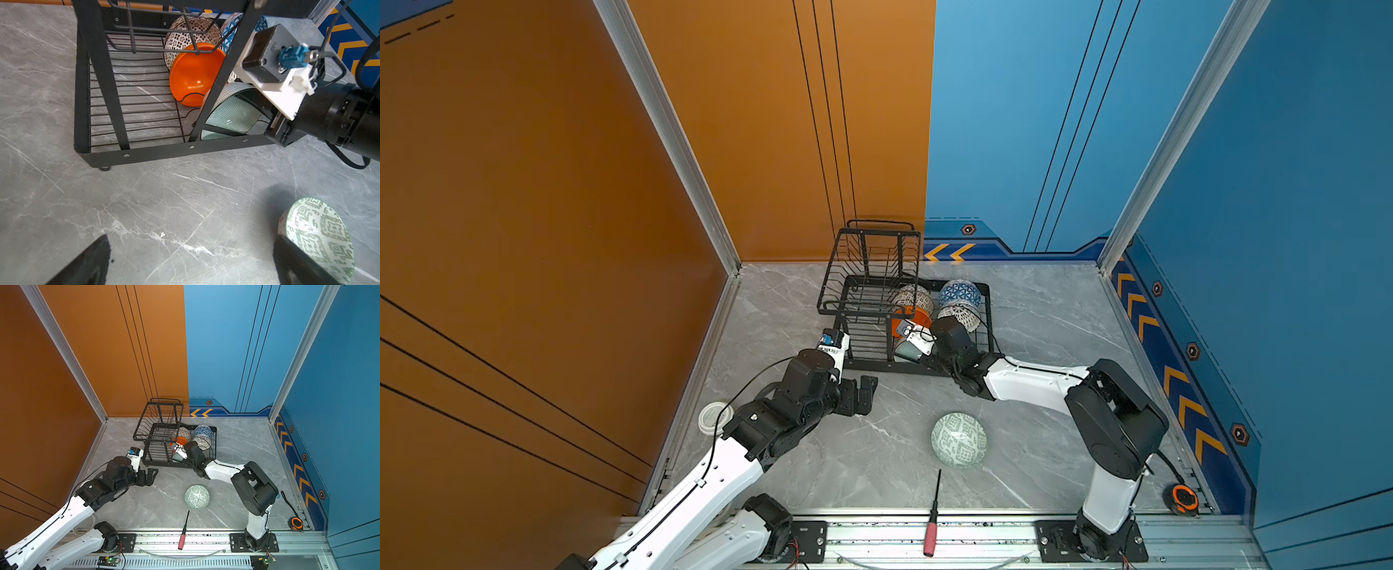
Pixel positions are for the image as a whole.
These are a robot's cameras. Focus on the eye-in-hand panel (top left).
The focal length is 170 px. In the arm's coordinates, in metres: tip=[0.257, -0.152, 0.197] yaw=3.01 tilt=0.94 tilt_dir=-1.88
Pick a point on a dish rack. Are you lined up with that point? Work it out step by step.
Dish rack: at (166, 152)
Going straight down, the gripper lands at: (162, 239)
Error right in the picture ≈ -0.005 m (as if seen from straight overhead; perspective puts the point's pixel right of the landing spot)
Error up in the picture ≈ 0.117 m
Picture right, in the arm's axes = (cos(yaw), sin(yaw)) = (cos(3.01), sin(3.01)) = (-0.991, 0.131)
Picture up, in the arm's axes = (-sin(yaw), cos(yaw)) = (-0.131, -0.991)
Move = error right × picture right + error up × picture up = -0.005 × (-0.991, 0.131) + 0.117 × (-0.131, -0.991) = (-0.010, -0.117) m
Goal = tip + move = (0.257, -0.152) + (-0.010, -0.117) = (0.247, -0.269) m
Distance to move = √((-0.010)² + (-0.117)²) = 0.117 m
Lined up (within 0.02 m)? 0.117 ≥ 0.02, so no
